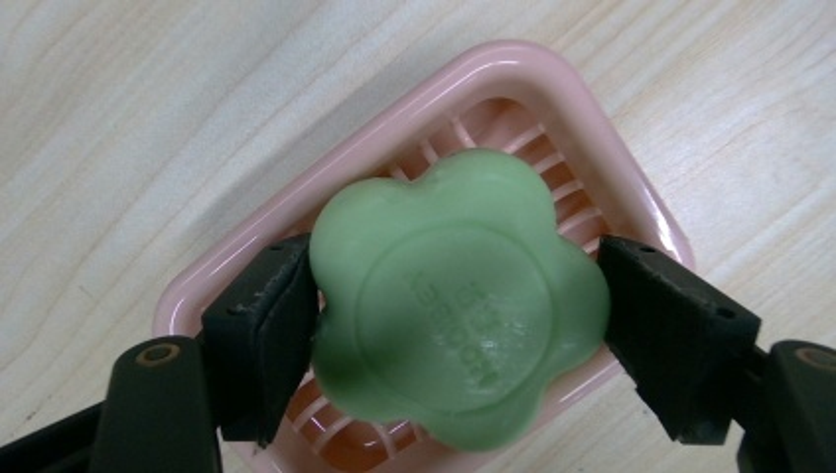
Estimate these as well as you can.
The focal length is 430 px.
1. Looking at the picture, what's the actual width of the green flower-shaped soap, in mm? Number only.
50
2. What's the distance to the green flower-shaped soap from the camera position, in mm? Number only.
71
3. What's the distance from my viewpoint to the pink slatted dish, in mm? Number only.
104
